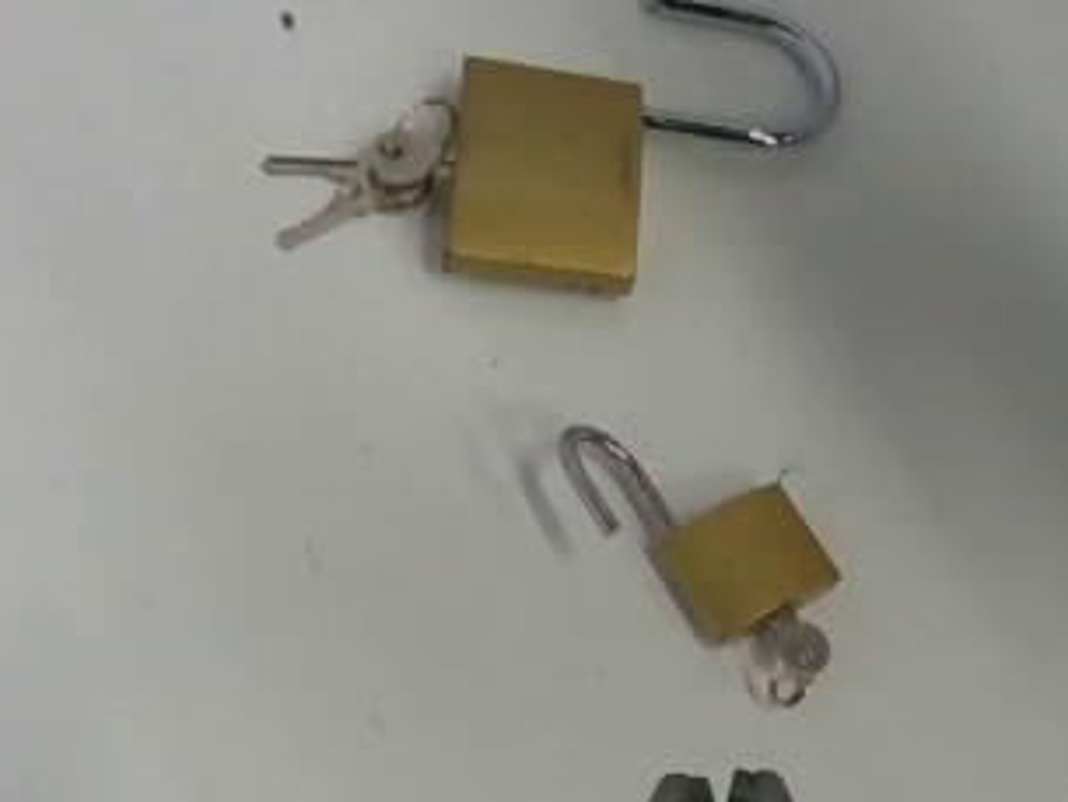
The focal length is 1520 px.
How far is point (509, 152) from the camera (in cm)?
40.2
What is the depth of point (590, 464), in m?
0.392
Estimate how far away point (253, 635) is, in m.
0.356
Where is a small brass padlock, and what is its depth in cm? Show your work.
Pixel: (747, 565)
Edges: (667, 580), (763, 487)
Size in the image = √((763 − 667)² + (580 − 487)²) = 134 px
Physical size ≈ 3.5 cm
Depth = focal length × physical size ÷ size in the image = 1520 × 3.5 ÷ 134 = 39.7 cm
